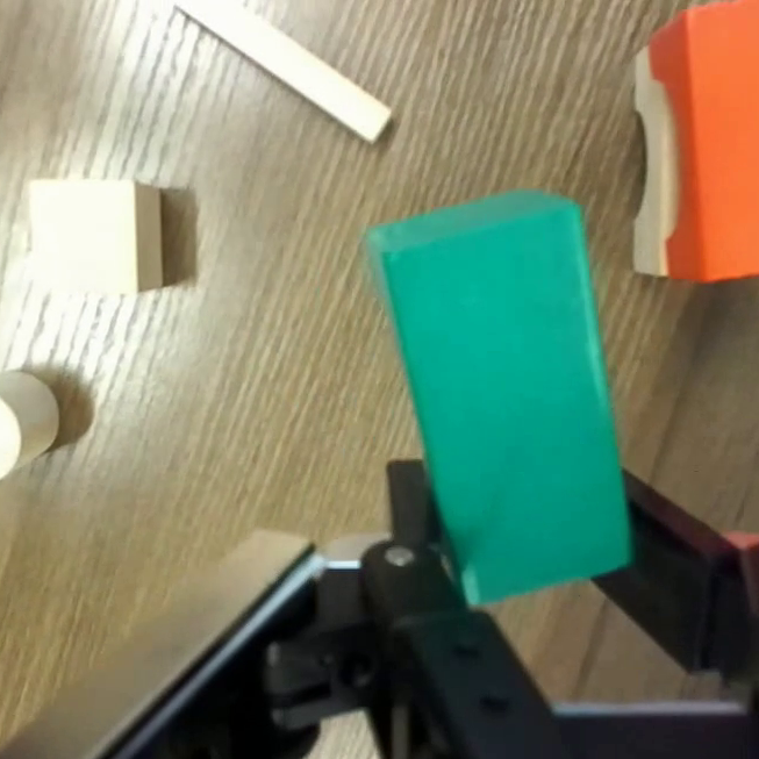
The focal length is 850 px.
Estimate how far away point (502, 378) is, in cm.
13.2
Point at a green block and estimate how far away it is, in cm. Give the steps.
Position in the image: (498, 384)
Endpoints: (416, 419), (604, 370)
Size in the image = sqrt((604 - 416)**2 + (419 - 370)**2) = 194 px
Actual size ~ 3.0 cm
Distance = focal length * actual size / size in the image = 850 * 3.0 / 194 = 13.1 cm
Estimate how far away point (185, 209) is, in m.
0.25
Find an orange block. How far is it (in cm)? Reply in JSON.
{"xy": [757, 140], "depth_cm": 19.1}
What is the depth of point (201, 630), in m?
0.10
